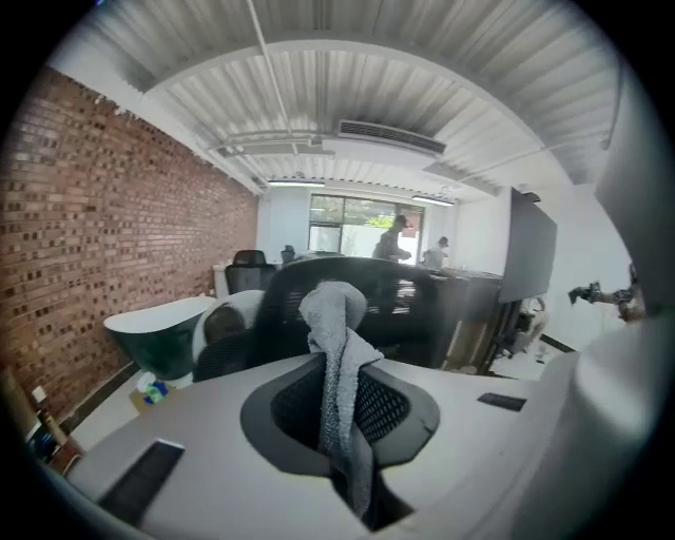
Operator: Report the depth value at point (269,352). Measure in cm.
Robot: 16.6 cm
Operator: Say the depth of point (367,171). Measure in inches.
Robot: 108.6 in
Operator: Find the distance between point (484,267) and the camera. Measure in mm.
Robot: 2637 mm
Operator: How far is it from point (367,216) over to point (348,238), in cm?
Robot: 70.2 cm
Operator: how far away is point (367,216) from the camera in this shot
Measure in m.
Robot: 3.669 m
